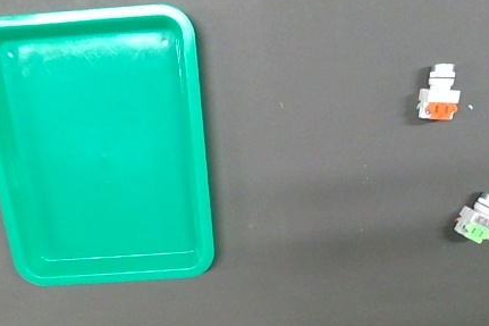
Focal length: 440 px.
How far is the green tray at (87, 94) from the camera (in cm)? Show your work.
Real size ≈ 33.1 cm
Opposite edges: (77, 12), (101, 282)
Size in pixels = √((101 - 77)² + (282 - 12)²) = 271 px
Depth = focal length × real size / size in pixels = 440 × 33.1 / 271 = 53.7 cm
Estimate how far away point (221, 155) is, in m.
0.560
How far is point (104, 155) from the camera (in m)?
0.558
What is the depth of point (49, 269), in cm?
59.0
